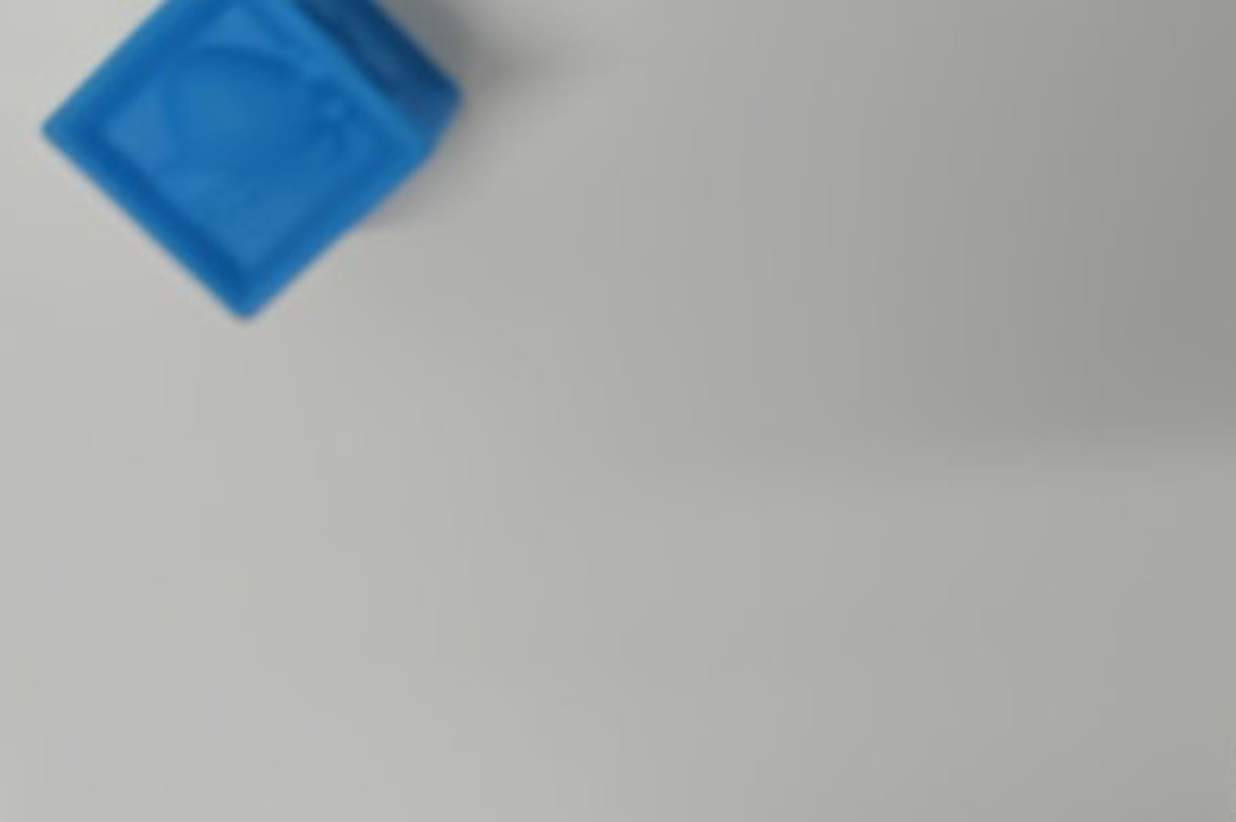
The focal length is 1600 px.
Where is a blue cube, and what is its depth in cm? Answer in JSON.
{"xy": [273, 105], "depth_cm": 30.7}
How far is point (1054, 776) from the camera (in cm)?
41.2
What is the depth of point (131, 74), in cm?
30.5
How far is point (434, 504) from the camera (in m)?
0.389
